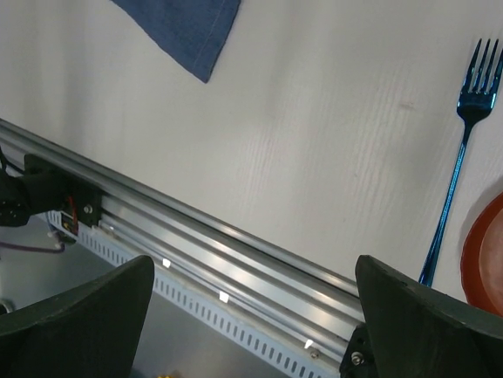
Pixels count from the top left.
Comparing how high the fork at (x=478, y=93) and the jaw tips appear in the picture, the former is higher.
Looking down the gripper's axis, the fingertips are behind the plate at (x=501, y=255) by 6.8 cm.
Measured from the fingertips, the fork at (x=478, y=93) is 22.2 cm away.
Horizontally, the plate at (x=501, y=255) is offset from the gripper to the right.
